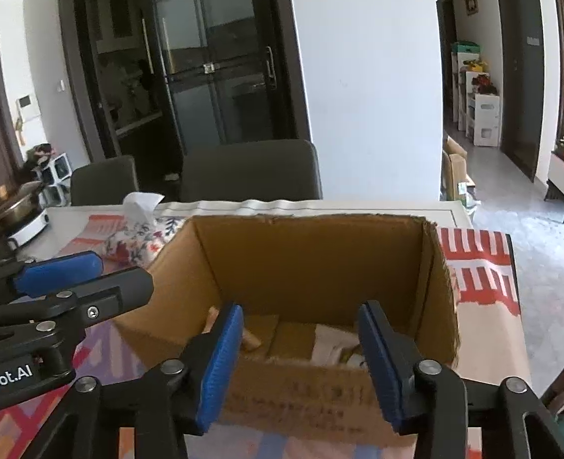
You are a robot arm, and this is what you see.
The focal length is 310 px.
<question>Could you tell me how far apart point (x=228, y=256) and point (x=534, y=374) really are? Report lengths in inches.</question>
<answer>49.5 inches</answer>
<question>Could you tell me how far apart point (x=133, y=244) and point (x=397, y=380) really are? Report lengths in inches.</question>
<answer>20.3 inches</answer>
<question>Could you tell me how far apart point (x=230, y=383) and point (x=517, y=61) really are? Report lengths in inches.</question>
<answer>135.8 inches</answer>
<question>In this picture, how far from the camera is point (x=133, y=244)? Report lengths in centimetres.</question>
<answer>49.6 centimetres</answer>
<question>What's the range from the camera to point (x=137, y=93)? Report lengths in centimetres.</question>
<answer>274.2 centimetres</answer>
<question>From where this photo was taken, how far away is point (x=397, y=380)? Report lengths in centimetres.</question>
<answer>7.2 centimetres</answer>
